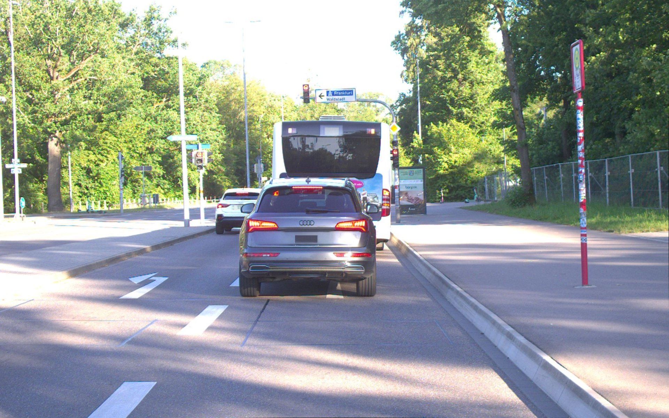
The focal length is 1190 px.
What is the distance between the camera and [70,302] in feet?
52.1

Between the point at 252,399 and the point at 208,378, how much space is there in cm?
114

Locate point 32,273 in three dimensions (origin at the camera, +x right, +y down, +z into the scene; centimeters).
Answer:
(-485, 111, 1930)

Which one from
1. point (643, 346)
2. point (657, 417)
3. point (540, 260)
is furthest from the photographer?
point (540, 260)

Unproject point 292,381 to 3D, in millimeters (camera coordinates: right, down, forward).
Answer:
(-315, 1387, 9402)

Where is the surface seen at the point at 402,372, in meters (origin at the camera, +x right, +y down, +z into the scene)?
(0.58, 1.38, 9.89)

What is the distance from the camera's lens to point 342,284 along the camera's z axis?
16303 millimetres

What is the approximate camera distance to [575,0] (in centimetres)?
5576

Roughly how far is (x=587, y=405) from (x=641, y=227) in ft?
72.7

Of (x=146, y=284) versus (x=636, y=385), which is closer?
(x=636, y=385)

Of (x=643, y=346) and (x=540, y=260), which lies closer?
(x=643, y=346)

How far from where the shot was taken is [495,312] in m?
12.9

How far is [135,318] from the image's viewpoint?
1393 cm

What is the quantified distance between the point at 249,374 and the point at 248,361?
2.36 feet

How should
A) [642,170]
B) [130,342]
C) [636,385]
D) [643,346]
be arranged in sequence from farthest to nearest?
1. [642,170]
2. [130,342]
3. [643,346]
4. [636,385]

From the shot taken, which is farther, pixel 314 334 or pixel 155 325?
pixel 155 325

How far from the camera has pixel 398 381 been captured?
943cm

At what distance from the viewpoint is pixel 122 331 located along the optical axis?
41.4 ft

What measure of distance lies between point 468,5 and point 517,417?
44.6 meters

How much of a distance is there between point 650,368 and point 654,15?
40048 millimetres

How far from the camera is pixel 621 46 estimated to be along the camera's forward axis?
42731mm

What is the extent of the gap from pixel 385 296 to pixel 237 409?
8169 millimetres

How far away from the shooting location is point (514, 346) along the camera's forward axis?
1099cm
